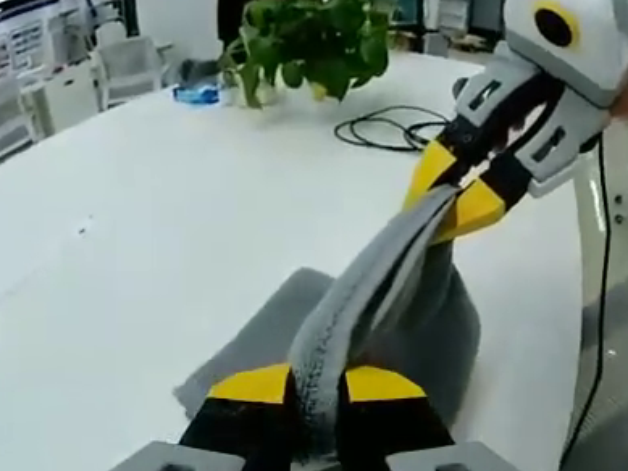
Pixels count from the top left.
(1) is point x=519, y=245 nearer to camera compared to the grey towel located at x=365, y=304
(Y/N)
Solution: N
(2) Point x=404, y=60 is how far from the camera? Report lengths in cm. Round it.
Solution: 134 cm
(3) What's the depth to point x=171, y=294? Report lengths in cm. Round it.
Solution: 33 cm
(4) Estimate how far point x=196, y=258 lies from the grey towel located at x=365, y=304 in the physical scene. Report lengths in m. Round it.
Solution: 0.30 m
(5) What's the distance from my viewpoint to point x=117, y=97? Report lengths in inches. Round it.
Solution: 87 in
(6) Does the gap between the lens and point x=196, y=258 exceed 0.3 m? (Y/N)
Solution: Y
